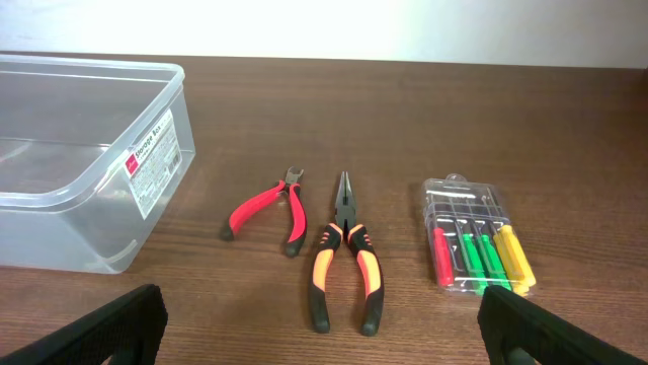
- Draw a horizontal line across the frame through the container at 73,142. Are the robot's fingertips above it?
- no
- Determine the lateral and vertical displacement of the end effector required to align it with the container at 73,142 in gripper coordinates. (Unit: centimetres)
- left: 29.3 centimetres, down: 4.6 centimetres
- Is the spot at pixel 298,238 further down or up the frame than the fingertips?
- up
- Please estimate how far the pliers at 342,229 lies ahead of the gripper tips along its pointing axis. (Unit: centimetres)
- 16.9 centimetres
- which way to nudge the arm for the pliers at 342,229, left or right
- right
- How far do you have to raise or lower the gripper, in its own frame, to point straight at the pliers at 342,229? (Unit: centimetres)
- down: 8.4 centimetres
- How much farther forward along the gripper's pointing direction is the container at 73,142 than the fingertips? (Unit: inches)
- 11.5 inches
